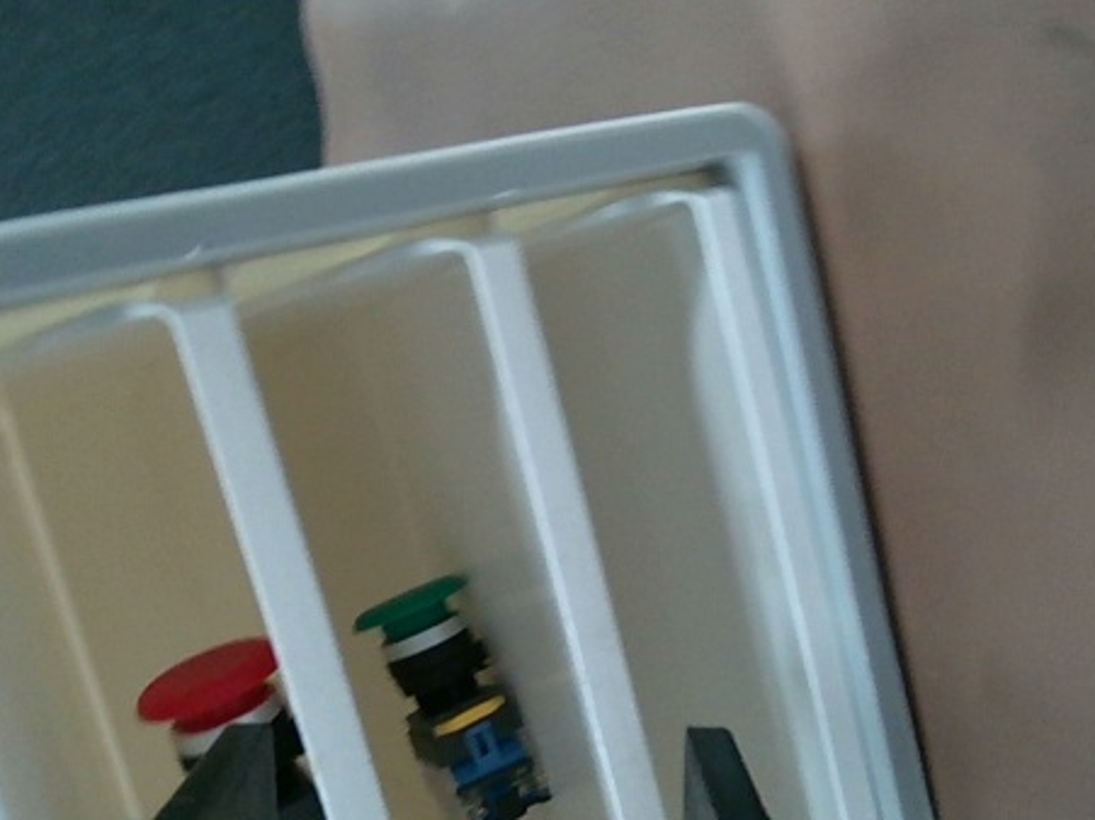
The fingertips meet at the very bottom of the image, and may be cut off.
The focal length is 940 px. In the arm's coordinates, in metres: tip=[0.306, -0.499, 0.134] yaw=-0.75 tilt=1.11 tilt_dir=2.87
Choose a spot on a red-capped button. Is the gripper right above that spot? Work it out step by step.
Red-capped button: at (212, 687)
Where the gripper would land: (1002, 551)
Gap right in the image ≈ -0.096 m
Gap up in the image ≈ -0.039 m
Image right, in the arm's axes = (cos(yaw), sin(yaw)) = (cos(-0.75), sin(-0.75)) = (0.732, -0.682)
Image up, in the arm's axes = (-sin(yaw), cos(yaw)) = (0.682, 0.732)
Move = gap right * image right + gap up * image up = -0.096 * (0.732, -0.682) + (-0.039) * (0.682, 0.732) = (-0.097, 0.037) m
New position = tip + move = (0.306, -0.499) + (-0.097, 0.037) = (0.209, -0.462) m
Length of the move = sqrt((-0.097)^2 + 0.037^2) = 0.104 m
Lined up (within 0.02 m)? 0.104 >= 0.02, so no
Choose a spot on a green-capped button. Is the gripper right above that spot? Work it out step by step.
Green-capped button: at (413, 615)
Where the gripper would land: (1002, 551)
Gap right in the image ≈ -0.121 m
Gap up in the image ≈ -0.061 m
Image right, in the arm's axes = (cos(yaw), sin(yaw)) = (cos(-0.75), sin(-0.75)) = (0.732, -0.682)
Image up, in the arm's axes = (-sin(yaw), cos(yaw)) = (0.682, 0.732)
Move = gap right * image right + gap up * image up = -0.121 * (0.732, -0.682) + (-0.061) * (0.682, 0.732) = (-0.130, 0.038) m
New position = tip + move = (0.306, -0.499) + (-0.130, 0.038) = (0.176, -0.461) m
Length of the move = sqrt((-0.130)^2 + 0.038^2) = 0.135 m
Lined up (within 0.02 m)? 0.135 >= 0.02, so no
